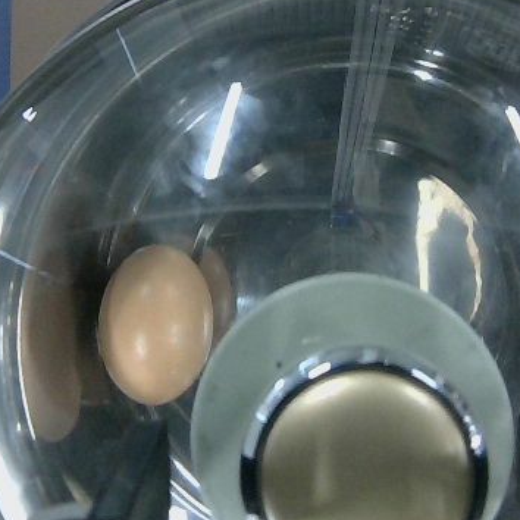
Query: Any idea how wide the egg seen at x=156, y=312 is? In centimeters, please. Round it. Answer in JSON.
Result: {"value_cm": 4}
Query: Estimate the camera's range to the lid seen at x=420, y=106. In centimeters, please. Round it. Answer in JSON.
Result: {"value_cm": 26}
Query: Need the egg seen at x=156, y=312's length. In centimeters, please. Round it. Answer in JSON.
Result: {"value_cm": 6}
